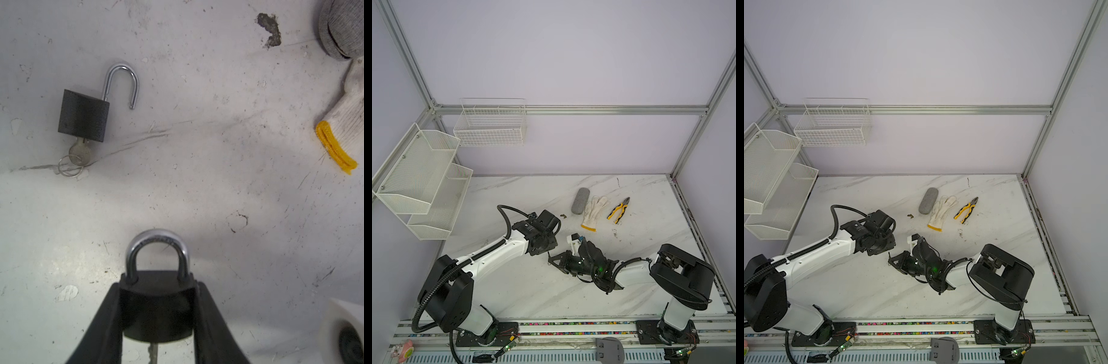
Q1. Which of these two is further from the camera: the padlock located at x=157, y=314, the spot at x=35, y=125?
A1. the spot at x=35, y=125

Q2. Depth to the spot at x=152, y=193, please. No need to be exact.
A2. Looks like 176 mm.

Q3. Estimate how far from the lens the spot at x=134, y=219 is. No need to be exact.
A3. Approximately 173 mm.

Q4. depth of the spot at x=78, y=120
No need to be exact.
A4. Approximately 137 mm.

